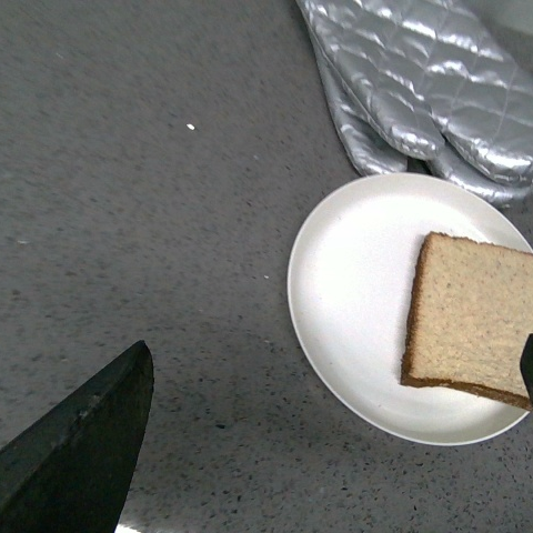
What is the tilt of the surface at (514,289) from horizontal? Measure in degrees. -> 9 deg
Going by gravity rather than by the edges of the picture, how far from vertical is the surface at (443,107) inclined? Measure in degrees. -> 80 deg
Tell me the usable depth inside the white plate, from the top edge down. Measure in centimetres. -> 1.6 cm
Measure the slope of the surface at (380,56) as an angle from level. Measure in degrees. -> 11 deg
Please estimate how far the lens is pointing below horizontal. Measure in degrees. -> 63 deg
